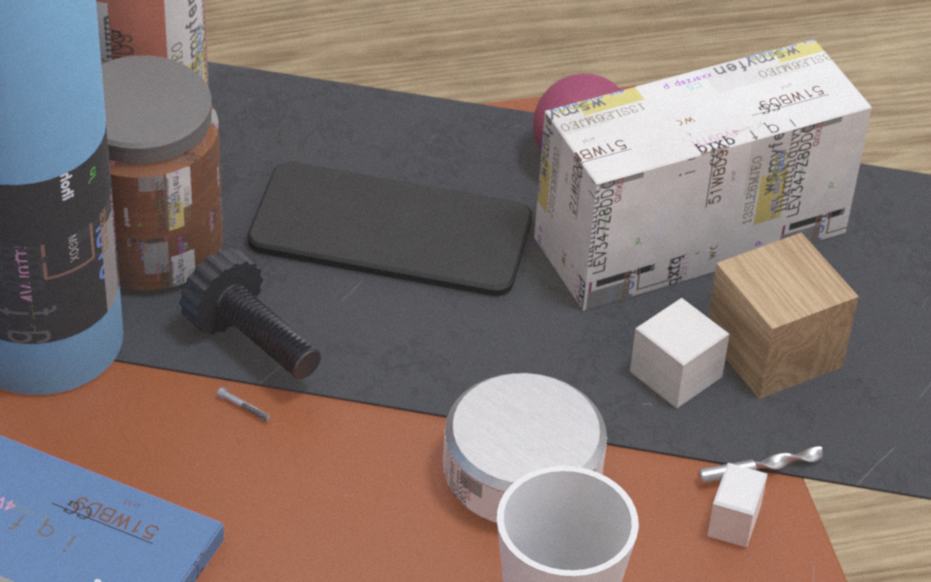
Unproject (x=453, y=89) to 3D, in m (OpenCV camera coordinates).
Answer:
(-0.012, -0.208, 2.523)

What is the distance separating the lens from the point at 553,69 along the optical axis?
2.552 metres

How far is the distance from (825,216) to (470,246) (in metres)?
0.208

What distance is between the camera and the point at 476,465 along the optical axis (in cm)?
125.9

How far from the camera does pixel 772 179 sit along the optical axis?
1.382 metres

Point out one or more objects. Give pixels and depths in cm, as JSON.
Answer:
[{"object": "box", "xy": [697, 171], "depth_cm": 134.9}, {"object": "phone", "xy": [391, 228], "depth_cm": 142.0}]

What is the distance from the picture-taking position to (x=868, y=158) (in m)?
2.474

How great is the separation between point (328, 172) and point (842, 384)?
0.329 metres

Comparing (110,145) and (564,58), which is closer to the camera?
(110,145)

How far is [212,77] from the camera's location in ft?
4.992

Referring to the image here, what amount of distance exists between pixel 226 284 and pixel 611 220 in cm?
21.4

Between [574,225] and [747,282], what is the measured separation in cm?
10.3

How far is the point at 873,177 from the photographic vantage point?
1481mm

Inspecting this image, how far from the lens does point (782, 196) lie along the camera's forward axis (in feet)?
4.580

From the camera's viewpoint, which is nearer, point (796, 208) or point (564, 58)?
point (796, 208)

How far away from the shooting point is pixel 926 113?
2526 millimetres

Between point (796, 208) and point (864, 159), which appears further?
point (864, 159)

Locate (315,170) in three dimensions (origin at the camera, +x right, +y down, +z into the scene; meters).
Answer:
(-0.089, -0.072, 1.453)
